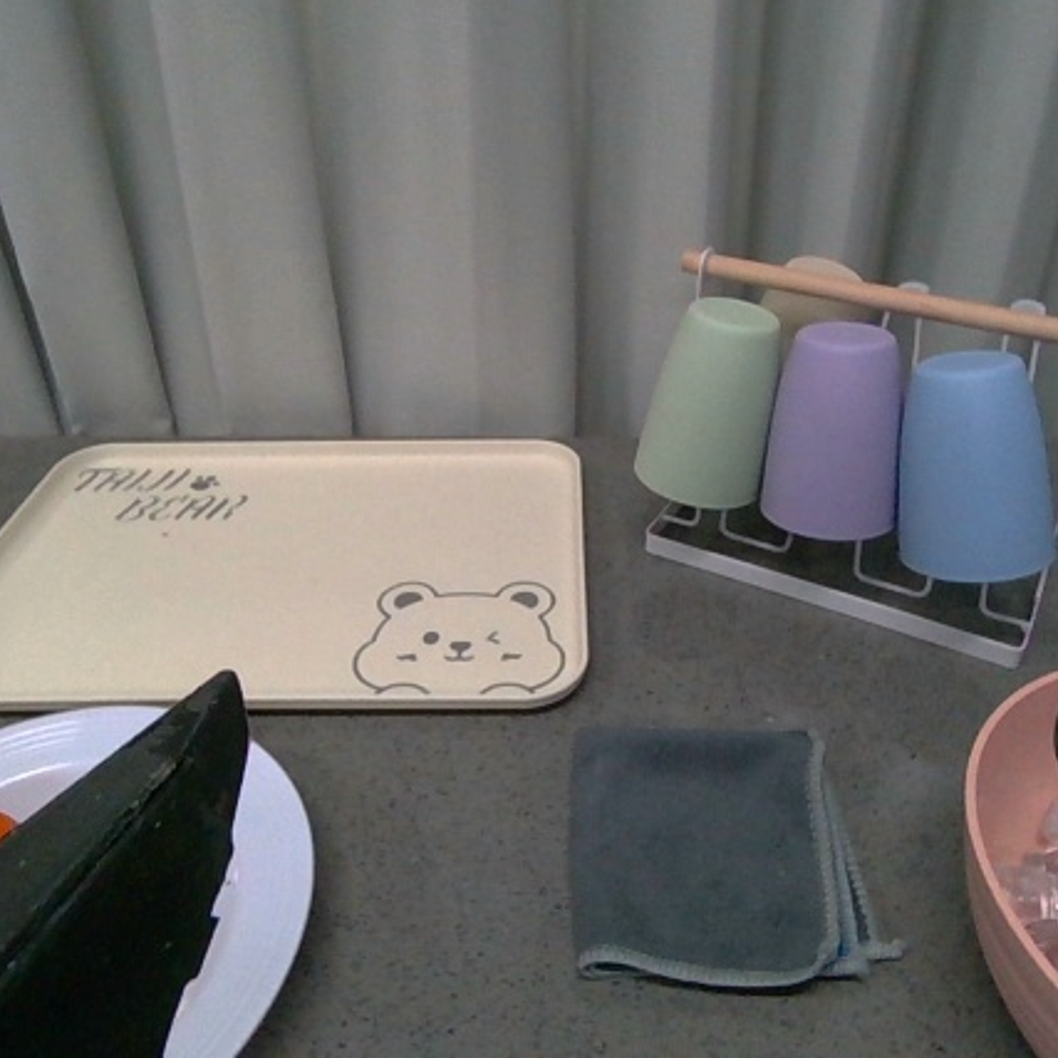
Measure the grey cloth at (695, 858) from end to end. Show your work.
Actual span ≈ 12.3 cm
Edge pixels: (571, 858), (853, 858)
Span in the image = 853 − 571 = 282 px
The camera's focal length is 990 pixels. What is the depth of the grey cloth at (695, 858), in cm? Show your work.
Distance = focal length × actual span ÷ span in the image = 990 × 12.3 ÷ 282 = 43.2 cm
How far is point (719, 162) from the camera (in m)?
0.681
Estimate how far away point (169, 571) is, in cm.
63.1
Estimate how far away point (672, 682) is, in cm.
53.7
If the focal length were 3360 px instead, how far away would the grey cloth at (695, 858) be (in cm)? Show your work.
Distance = focal length × actual span ÷ span in the image = 3360 × 12.3 ÷ 282 = 146.6 cm
